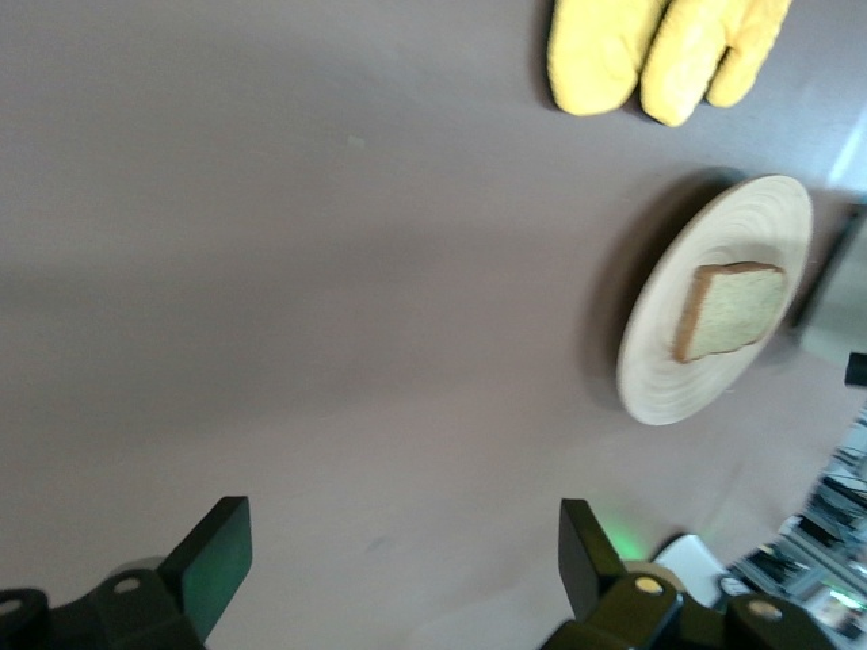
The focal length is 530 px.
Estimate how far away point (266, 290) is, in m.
0.34
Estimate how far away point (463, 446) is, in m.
0.52
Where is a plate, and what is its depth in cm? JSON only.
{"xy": [760, 220], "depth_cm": 56.6}
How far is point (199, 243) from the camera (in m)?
0.30
